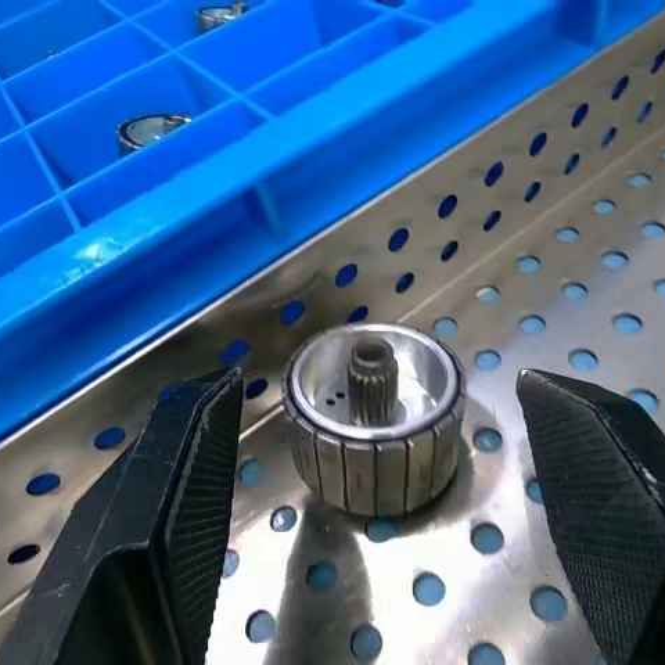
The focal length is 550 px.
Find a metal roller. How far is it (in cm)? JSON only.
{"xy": [374, 398], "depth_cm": 9.8}
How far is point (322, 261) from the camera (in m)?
0.114
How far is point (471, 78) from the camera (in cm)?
11.5
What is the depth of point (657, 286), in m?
0.134
